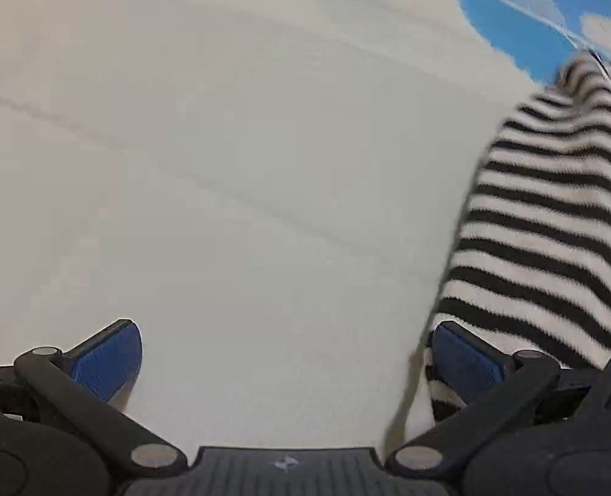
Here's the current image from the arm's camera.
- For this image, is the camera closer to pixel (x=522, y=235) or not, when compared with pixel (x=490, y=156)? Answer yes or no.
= yes
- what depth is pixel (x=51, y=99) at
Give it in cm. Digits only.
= 22.1
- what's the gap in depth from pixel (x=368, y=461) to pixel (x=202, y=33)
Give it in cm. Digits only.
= 20.6
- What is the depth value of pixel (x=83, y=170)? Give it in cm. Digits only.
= 19.9
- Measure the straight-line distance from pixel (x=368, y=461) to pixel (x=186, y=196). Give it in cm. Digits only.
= 16.2
